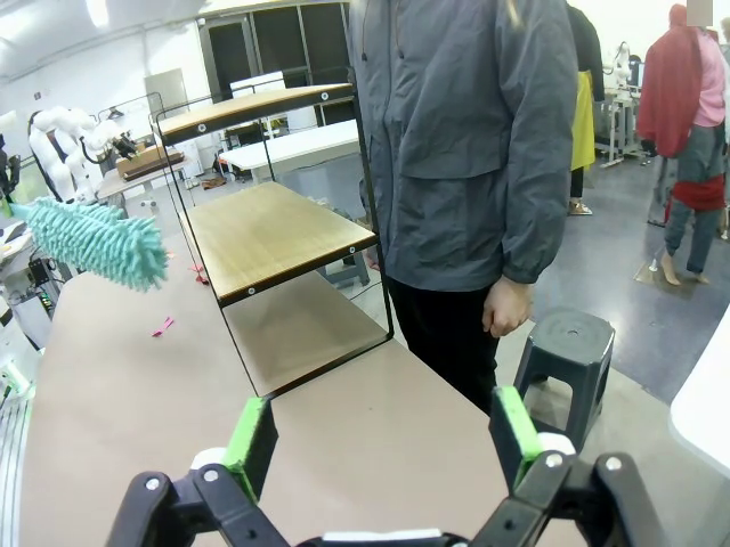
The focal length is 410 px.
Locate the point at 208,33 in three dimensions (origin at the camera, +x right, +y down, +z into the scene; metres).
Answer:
(-2.407, -3.844, 5.160)

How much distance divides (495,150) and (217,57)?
253.03 inches

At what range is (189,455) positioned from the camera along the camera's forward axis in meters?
0.436

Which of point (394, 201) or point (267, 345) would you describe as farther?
point (394, 201)

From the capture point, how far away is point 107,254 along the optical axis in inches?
19.41

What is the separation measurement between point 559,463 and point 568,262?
2312mm

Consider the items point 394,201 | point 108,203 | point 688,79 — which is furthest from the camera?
point 108,203

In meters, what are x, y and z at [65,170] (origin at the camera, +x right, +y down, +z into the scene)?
(-1.596, -0.605, 1.717)

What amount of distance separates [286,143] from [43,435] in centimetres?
193.5

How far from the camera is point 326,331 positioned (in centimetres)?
61.6

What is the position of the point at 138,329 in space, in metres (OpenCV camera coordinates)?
(-0.428, 0.087, 0.693)

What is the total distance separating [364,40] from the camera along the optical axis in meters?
0.644

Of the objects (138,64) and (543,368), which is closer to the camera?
(543,368)

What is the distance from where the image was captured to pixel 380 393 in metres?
0.490

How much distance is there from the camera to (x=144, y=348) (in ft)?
2.095

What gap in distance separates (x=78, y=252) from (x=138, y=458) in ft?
1.013

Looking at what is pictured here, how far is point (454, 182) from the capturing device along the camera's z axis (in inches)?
24.27

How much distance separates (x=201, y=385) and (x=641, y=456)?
1268 mm

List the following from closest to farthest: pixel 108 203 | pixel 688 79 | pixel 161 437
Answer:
pixel 161 437 < pixel 688 79 < pixel 108 203

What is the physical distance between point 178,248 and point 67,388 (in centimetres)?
52.0

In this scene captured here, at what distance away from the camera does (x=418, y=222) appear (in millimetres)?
685

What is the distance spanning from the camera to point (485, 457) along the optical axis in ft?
1.265

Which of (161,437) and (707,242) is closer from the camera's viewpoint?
(161,437)
